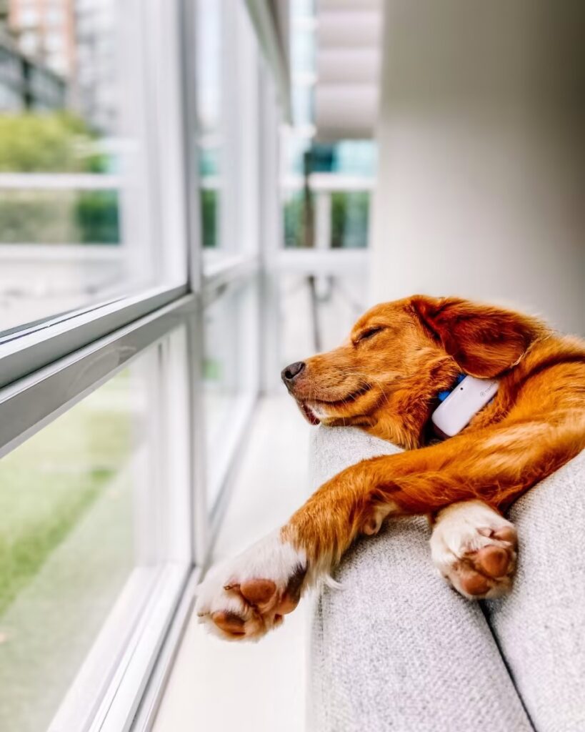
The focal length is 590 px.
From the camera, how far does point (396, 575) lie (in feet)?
1.72

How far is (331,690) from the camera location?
470 mm

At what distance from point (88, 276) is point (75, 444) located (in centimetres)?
249

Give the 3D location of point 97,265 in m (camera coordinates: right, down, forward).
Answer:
(-1.86, -0.96, 5.68)

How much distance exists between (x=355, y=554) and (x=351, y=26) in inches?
131

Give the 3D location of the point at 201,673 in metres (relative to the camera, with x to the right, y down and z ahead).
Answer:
(-0.14, 0.48, 0.93)

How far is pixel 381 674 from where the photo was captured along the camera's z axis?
460mm

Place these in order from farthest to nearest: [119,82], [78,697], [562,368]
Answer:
1. [119,82]
2. [78,697]
3. [562,368]

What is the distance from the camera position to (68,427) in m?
3.60

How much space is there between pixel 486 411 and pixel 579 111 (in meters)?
0.59

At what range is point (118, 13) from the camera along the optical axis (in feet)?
8.25

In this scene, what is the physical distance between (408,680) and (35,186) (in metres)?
5.68

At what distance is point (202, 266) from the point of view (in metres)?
1.50

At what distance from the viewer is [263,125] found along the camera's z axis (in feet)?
8.77

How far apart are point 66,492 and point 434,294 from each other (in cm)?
266

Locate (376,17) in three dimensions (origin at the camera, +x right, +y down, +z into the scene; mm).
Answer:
(426, -1775, 3029)

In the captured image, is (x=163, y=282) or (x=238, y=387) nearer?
(x=163, y=282)

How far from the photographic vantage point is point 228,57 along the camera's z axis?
2.87m

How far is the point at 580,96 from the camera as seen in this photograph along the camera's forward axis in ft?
2.91

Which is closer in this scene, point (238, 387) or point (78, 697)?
point (78, 697)

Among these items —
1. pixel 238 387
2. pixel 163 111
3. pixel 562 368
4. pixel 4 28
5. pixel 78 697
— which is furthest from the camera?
pixel 4 28

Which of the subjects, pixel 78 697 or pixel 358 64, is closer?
pixel 78 697

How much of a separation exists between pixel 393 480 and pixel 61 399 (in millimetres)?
396
